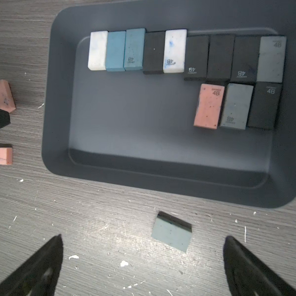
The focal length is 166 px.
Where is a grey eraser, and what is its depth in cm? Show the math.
Position in the image: (171, 234)
Edge pixels: (154, 223), (191, 239)
Span in the image = √((191 - 154)² + (239 - 223)²) = 40 px
Physical span ≈ 4.6 cm
Depth = focal length × physical span / span in the image = 166 × 4.6 / 40 = 19.1 cm
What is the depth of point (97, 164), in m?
0.230
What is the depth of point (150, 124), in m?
0.211
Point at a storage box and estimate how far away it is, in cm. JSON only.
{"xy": [56, 102], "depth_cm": 21.2}
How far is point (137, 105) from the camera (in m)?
0.216
